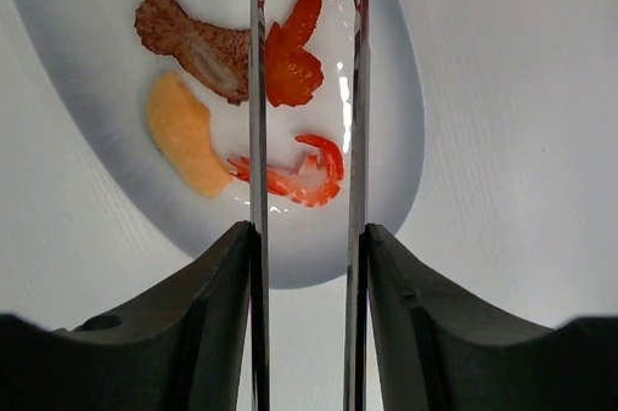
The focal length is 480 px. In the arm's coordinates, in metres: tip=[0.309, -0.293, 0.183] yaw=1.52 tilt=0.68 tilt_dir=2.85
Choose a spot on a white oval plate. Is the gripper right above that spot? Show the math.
White oval plate: pixel (85, 1)
Where the gripper would land: (268, 153)
Offset right in the picture ≈ -0.102 m
Offset up in the picture ≈ 0.089 m
Picture right, in the arm's axes = (cos(yaw), sin(yaw)) = (cos(1.52), sin(1.52)) = (0.051, 0.999)
Picture up, in the arm's axes = (-sin(yaw), cos(yaw)) = (-0.999, 0.051)
Move = offset right × picture right + offset up × picture up = -0.102 × (0.051, 0.999) + 0.089 × (-0.999, 0.051) = (-0.094, -0.097) m
Target = tip + move = (0.309, -0.293) + (-0.094, -0.097) = (0.215, -0.390) m
Distance to move = √((-0.094)² + (-0.097)²) = 0.135 m
Lined up (within 0.02 m)? 0.135 ≥ 0.02, so no
